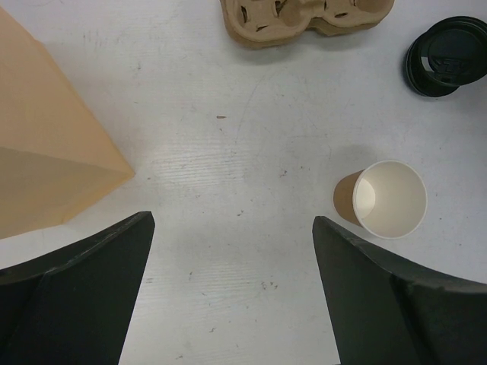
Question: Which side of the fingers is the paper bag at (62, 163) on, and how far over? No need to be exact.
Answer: Left: 121 mm

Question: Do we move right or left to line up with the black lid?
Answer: Right

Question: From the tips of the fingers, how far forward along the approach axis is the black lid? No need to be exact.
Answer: 307 mm

